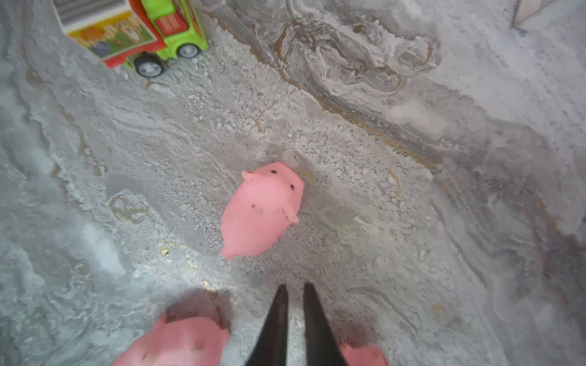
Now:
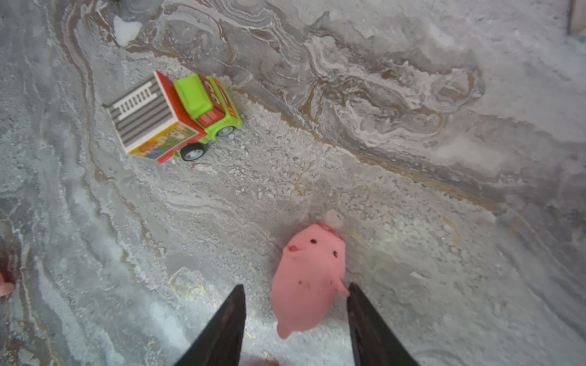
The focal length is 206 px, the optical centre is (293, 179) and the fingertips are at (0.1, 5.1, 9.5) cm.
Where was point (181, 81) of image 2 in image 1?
out of view
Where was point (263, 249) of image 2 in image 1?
[215, 181]
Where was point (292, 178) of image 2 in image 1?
[254, 113]
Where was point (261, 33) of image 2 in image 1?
out of view
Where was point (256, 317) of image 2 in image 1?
[200, 246]
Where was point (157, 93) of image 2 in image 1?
out of view
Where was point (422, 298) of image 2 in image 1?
[360, 241]
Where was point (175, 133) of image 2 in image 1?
[127, 28]
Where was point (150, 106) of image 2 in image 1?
out of view
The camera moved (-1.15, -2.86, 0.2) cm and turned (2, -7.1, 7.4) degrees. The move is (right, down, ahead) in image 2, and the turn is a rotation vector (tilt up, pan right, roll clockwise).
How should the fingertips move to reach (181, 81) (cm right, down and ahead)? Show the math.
In image 1: out of view, so can't triangulate
Estimated depth ≈ 9.8 cm
Right of the camera ≈ -5.4 cm
Down from the camera ≈ -4.4 cm
From the fingertips = (right, down, depth) - fingertips = (-5.4, -4.4, 9.8) - (0.1, 5.1, 9.5) = (-5.5, -9.5, 0.3) cm
Between the fingers? no
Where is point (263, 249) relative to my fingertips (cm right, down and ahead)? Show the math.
In image 1: (215, 181)
Lens distortion: small
With the camera's turn undone = (215, 181) rotated by (-2, 7.1, -7.4) degrees = (244, 196)
Disparity in y = 196 - 249 = -53 px
Pixels from centre = 196 - 179 = 17 px
Depth = (focal length × move down - pixels from centre × move ahead) / disparity = (206 × (-2.86) - 17 × 0.2) / (-53) = (-589.16 - 3.4) / (-53) = -592.56 / (-53) = 11.2 cm
Right of the camera ≈ -1.6 cm
Down from the camera ≈ 3.6 cm
From the fingertips = (right, down, depth) - fingertips = (-1.6, 3.6, 11.2) - (0.1, 5.1, 9.5) = (-1.7, -1.5, 1.7) cm
Between the fingers? no
